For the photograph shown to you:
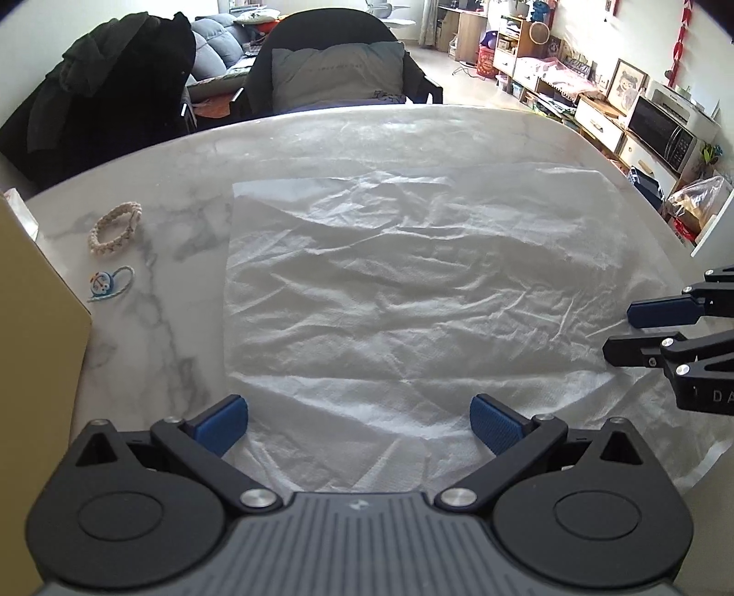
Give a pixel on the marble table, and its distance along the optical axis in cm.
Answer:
[152, 330], 19.9 cm

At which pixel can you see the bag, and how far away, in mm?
[390, 284], 214 mm

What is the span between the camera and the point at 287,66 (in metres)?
0.817

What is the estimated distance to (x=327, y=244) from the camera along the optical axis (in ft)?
0.781

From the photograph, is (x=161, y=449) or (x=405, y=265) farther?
(x=405, y=265)

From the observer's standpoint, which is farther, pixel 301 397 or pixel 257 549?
pixel 301 397

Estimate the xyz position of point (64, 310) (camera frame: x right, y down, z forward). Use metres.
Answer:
(-0.194, -0.003, 0.164)

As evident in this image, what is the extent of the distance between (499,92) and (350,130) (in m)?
3.589

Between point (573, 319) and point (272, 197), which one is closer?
point (573, 319)

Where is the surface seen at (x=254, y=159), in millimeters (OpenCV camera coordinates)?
(-106, -159, 313)

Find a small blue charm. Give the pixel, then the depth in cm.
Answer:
(108,284), 21.7 cm

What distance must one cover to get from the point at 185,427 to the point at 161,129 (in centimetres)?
99.3

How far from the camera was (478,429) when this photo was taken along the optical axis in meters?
0.132

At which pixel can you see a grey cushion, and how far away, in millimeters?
[337, 76], 834 millimeters

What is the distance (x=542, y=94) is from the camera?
2.285 metres

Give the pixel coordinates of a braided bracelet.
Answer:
(115, 229)

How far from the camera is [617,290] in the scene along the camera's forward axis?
0.685 ft

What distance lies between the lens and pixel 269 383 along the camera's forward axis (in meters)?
0.178

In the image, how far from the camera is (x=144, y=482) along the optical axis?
0.055 m

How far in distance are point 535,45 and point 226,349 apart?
3.768 m

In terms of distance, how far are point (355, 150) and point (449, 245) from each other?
158 mm

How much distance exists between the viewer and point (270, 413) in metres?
0.168
